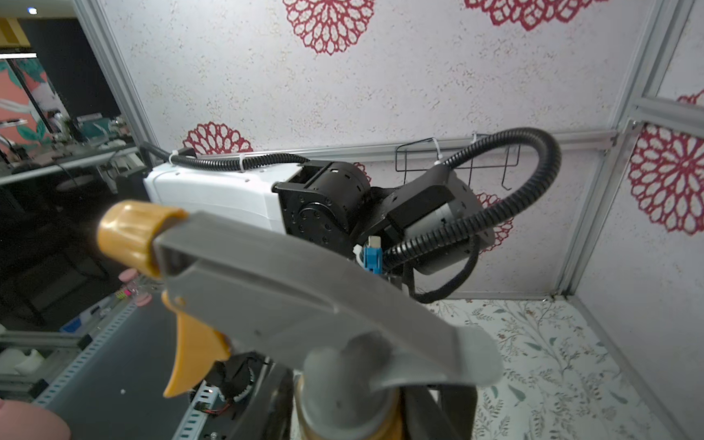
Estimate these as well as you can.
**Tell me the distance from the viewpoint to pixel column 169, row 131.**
The depth is 65.3 centimeters.

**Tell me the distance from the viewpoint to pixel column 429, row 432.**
The depth is 6.4 centimeters.

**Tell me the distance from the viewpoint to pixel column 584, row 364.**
The depth is 55.9 centimeters.

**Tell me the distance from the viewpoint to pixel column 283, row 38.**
The depth is 53.7 centimeters.

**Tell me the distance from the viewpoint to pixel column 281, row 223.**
The depth is 23.7 centimeters.

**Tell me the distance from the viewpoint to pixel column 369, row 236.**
The depth is 20.0 centimeters.

